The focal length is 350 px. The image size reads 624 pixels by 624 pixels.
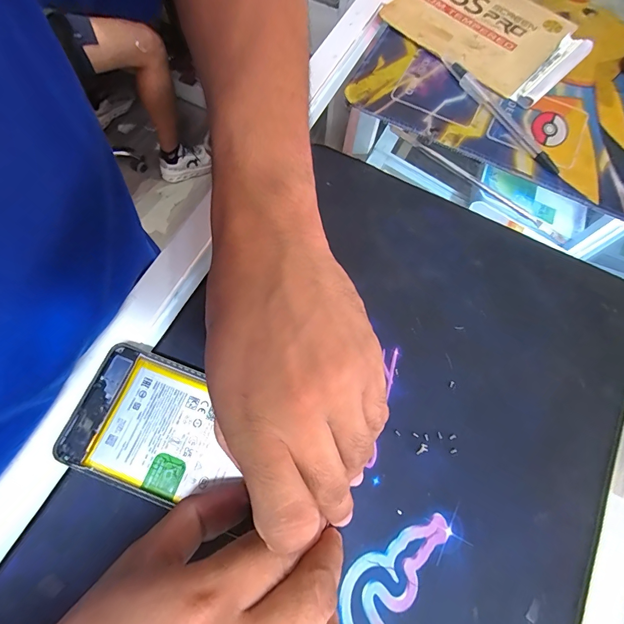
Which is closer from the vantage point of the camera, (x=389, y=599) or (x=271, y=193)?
(x=271, y=193)

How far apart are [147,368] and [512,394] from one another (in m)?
0.24

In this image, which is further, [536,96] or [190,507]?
[536,96]

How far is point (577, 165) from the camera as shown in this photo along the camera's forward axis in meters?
0.30

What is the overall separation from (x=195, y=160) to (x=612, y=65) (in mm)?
1442

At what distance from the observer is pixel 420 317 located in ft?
0.82

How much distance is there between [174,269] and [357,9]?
0.33 meters

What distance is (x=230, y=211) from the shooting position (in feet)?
0.55

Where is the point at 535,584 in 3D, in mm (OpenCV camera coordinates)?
(127, 154, 199)

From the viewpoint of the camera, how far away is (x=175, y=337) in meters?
0.24

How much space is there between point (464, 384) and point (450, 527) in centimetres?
8.6

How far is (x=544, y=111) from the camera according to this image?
32.0cm

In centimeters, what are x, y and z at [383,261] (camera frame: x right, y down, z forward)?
(5.3, -3.8, 26.3)

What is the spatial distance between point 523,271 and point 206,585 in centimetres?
27.0

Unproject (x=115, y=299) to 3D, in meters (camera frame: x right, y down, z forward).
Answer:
(-0.126, -0.008, 0.225)

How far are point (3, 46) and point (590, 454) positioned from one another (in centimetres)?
38.1

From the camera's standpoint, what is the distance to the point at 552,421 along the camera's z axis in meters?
0.23

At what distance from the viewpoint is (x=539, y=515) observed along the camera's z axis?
0.21 metres

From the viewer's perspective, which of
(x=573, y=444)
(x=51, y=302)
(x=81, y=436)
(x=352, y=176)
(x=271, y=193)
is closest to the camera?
(x=271, y=193)

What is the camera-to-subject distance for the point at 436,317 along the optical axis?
25.0 centimetres

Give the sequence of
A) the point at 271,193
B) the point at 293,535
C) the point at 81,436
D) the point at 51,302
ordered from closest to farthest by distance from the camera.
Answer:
the point at 293,535 → the point at 271,193 → the point at 51,302 → the point at 81,436

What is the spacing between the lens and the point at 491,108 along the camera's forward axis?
0.31 metres

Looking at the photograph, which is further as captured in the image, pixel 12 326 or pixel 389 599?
pixel 389 599
